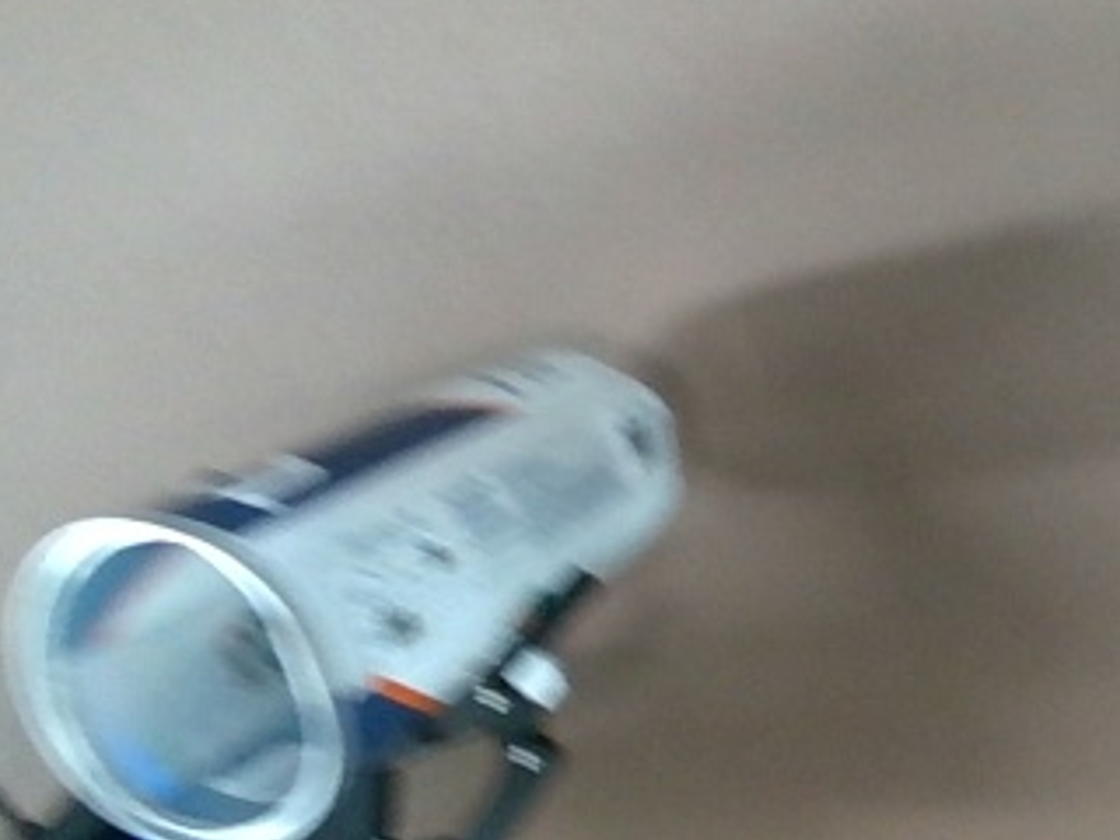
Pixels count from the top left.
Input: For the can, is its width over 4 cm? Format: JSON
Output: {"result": true}
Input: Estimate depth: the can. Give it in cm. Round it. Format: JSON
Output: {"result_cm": 33}
